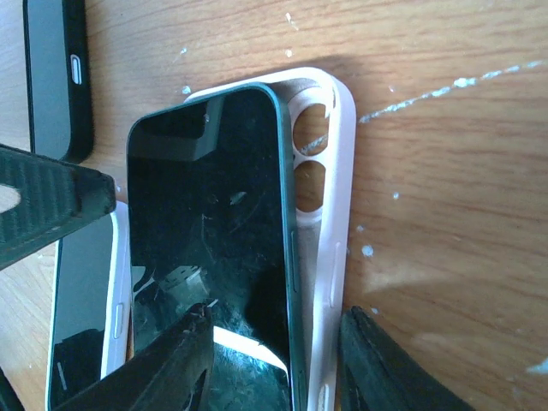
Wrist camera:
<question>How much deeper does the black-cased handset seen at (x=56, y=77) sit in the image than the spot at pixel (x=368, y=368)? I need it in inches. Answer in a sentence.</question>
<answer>The gap is 5.4 inches.</answer>
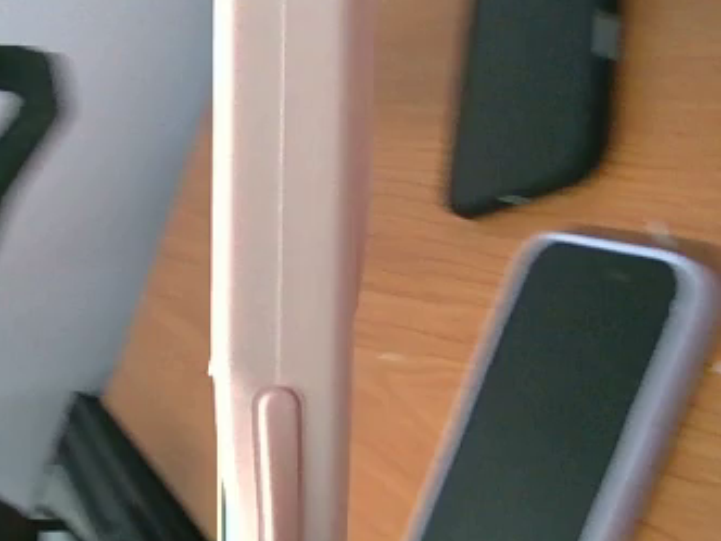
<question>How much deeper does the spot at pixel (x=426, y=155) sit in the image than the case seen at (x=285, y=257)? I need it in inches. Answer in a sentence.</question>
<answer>The gap is 12.7 inches.</answer>
